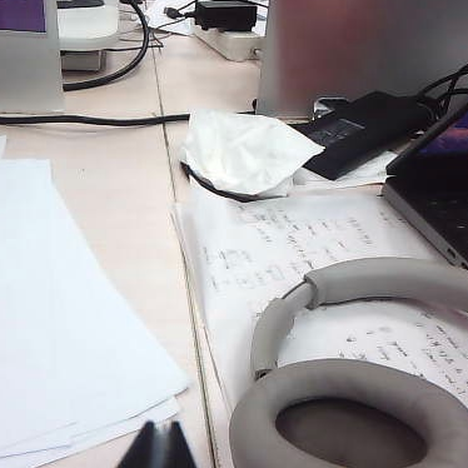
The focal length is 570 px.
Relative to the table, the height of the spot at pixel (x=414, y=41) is 0.10 metres.
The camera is 0.22 metres above the table.
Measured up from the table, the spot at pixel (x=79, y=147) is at 0.00 metres.
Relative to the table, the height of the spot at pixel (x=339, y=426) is 0.04 metres.
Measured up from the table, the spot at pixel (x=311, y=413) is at 0.03 metres.
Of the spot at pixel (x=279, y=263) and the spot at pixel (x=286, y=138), the spot at pixel (x=286, y=138) is higher.
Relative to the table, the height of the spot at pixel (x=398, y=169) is 0.03 metres.
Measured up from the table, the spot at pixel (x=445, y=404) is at 0.06 metres.
